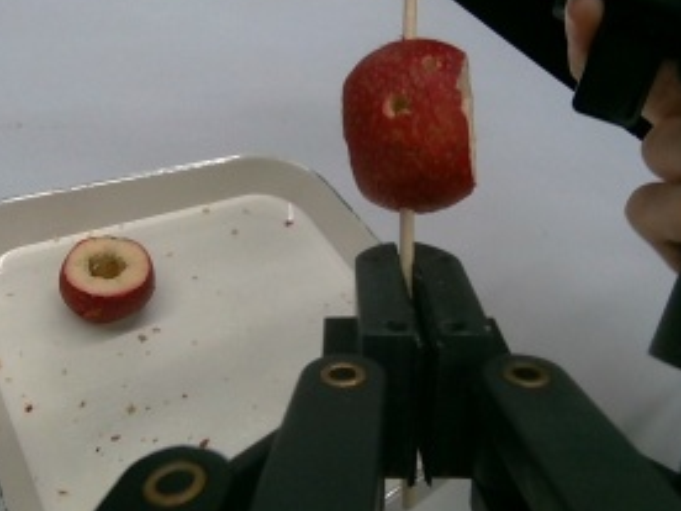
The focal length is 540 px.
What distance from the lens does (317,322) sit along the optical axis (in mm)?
208

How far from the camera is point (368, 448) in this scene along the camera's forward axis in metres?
0.06

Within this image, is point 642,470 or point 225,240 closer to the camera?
point 642,470

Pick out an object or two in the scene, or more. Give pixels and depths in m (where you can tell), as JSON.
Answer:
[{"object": "thin wooden skewer", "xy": [408, 228]}, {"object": "shallow white metal tray", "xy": [134, 178], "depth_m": 0.211}]

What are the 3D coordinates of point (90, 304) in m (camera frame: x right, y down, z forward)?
(-0.079, 0.016, 0.170)

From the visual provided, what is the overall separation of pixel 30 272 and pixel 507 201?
246 millimetres

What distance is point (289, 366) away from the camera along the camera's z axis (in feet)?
0.63

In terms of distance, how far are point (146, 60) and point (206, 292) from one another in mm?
171

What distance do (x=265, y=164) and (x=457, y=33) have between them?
0.32 m

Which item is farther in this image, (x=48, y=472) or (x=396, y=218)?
(x=396, y=218)

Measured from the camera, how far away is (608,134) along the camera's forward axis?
42.2 centimetres

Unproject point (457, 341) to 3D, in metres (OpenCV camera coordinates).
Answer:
(0.016, 0.012, 0.075)

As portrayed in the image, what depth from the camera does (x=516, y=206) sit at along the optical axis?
314 mm

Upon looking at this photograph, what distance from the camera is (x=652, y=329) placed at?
0.27 m

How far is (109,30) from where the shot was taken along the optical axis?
1.032 ft

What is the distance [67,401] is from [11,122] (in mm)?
145

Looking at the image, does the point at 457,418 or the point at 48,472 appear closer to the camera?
the point at 457,418

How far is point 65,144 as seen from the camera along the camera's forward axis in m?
0.24
